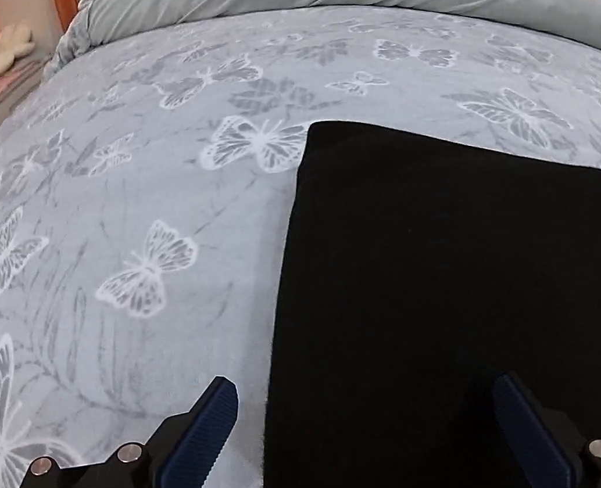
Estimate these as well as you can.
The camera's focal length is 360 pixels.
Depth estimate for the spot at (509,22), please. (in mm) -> Around 663 millimetres.
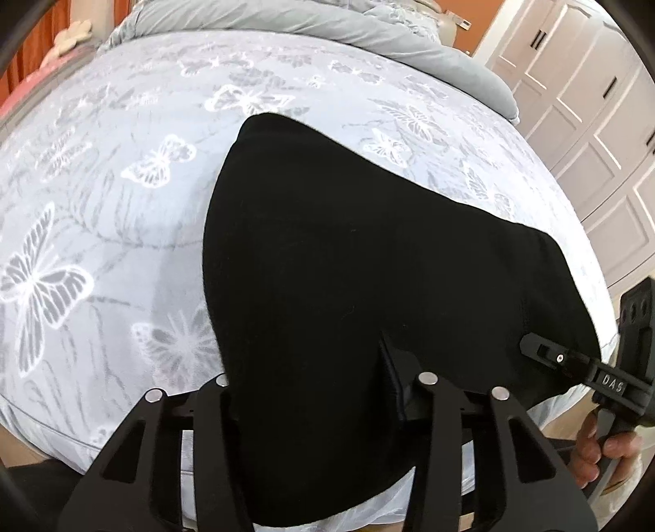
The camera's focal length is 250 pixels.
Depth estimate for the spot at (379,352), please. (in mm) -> Around 113 millimetres.
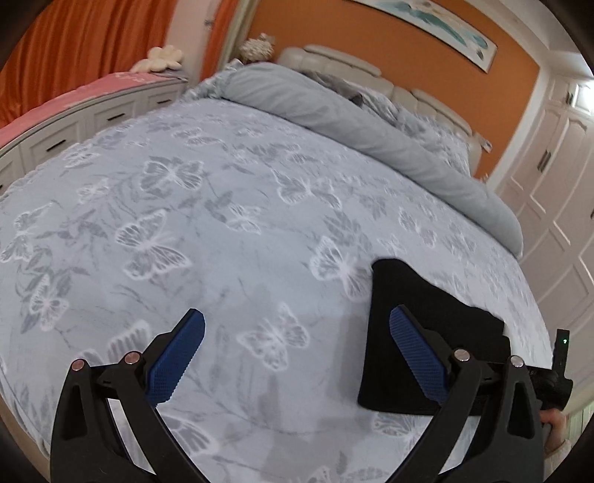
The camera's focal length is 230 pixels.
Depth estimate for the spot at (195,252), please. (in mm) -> Around 269 millimetres.
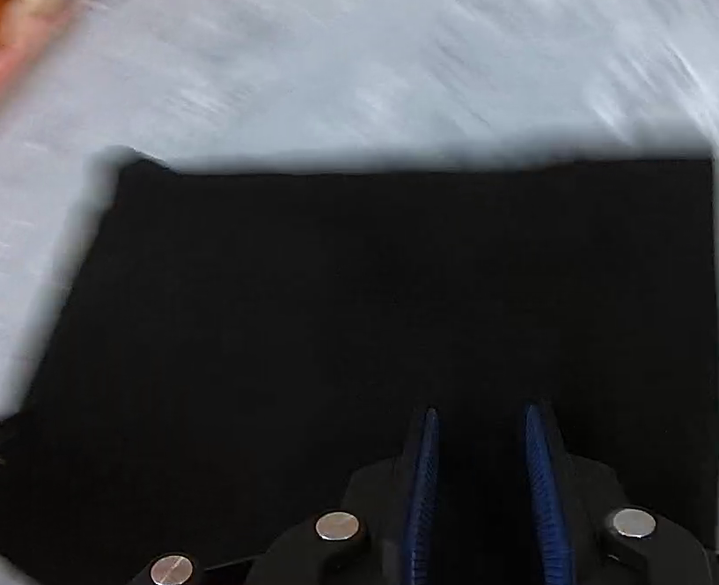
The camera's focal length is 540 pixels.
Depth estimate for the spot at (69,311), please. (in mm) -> Around 263 millimetres.
